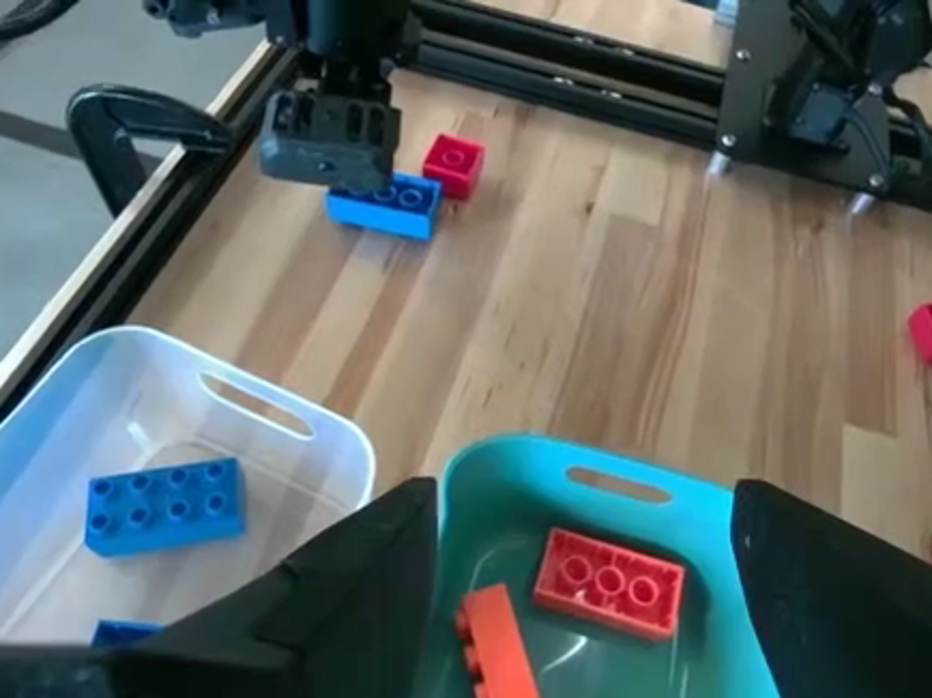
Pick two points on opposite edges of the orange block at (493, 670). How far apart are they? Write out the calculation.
True span ≈ 2.5 cm
Edges: (472, 676), (529, 662)
Apparent span = √((529 - 472)² + (676 - 662)²) = 59 px
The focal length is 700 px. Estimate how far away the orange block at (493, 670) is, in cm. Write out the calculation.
Distance = focal length × true span / apparent span = 700 × 2.5 / 59 = 29.7 cm
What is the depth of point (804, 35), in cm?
45.8
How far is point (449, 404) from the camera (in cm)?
37.6
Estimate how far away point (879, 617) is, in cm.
7.0
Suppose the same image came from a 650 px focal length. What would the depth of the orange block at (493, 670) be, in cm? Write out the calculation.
Distance = focal length × true span / apparent span = 650 × 2.5 / 59 = 27.5 cm
